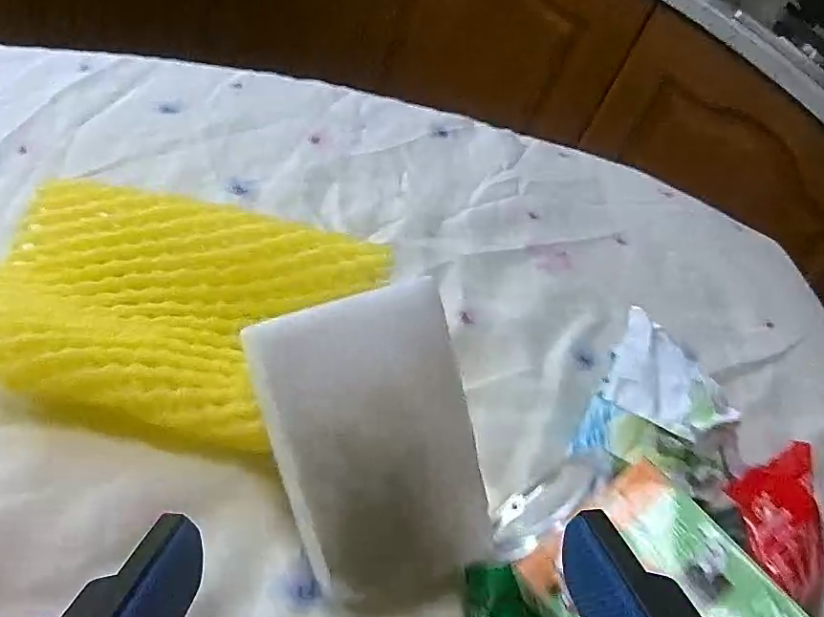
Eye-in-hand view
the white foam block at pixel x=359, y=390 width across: 50 millimeters
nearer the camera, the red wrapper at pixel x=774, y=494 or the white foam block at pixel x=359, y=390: the white foam block
